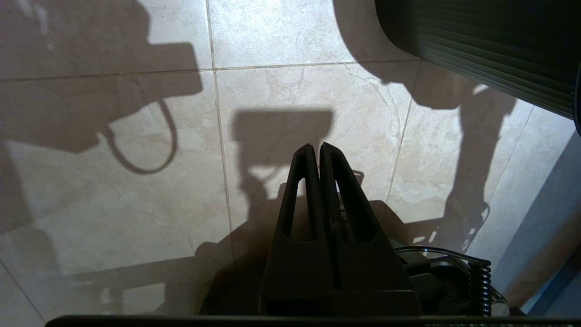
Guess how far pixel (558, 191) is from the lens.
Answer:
Seen from the camera, pixel (558, 191) lies at a depth of 72.4cm.
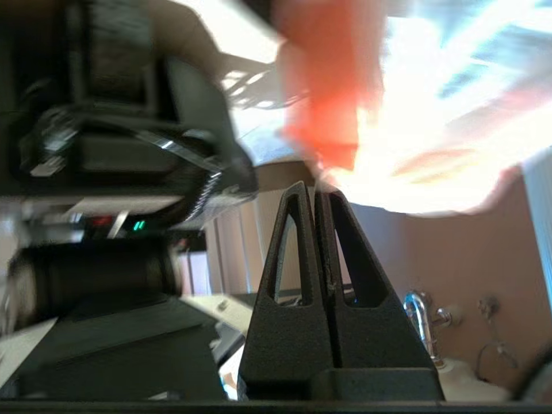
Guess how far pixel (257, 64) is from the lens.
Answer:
Seen from the camera, pixel (257, 64) lies at a depth of 65.1cm.
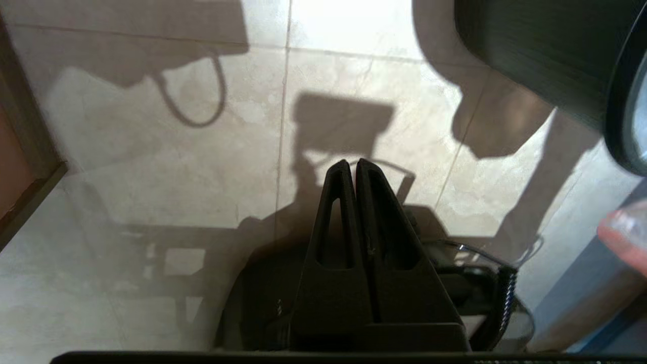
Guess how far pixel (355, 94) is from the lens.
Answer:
Seen from the camera, pixel (355, 94) lies at a depth of 45.8cm.
